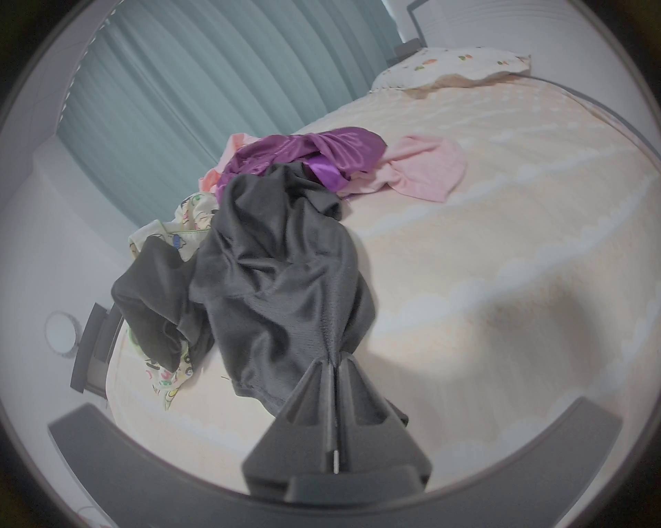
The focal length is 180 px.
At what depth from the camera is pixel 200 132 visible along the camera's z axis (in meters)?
1.038

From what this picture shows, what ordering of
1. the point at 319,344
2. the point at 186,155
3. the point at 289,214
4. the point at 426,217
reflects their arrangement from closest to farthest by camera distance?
the point at 319,344 < the point at 426,217 < the point at 289,214 < the point at 186,155

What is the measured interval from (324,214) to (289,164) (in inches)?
2.44

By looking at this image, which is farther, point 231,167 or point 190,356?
point 231,167

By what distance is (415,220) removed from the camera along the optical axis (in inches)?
4.94

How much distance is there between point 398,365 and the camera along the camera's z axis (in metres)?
0.079

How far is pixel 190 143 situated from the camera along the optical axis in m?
1.081

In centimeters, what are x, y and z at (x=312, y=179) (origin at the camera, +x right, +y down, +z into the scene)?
(-1.7, -8.0, 15.9)

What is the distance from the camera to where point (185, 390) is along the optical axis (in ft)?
0.448

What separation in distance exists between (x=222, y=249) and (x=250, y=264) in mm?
33

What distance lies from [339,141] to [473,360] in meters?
0.197

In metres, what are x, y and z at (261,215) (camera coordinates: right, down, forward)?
(-0.055, -0.040, 0.136)

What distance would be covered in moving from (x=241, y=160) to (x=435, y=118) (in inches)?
12.54

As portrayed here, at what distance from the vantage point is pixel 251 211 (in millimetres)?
133

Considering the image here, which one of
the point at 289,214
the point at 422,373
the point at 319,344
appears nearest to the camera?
the point at 422,373

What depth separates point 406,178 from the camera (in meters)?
0.149

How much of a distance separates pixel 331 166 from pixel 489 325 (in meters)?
0.165

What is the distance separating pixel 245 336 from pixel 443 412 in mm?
119

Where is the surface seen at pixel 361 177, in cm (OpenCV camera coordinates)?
(2.9, -8.1, 15.7)

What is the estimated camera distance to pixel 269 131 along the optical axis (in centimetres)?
114.4

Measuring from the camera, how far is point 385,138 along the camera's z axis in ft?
0.753

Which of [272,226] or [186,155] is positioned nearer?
[272,226]

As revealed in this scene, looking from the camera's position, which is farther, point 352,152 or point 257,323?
point 352,152
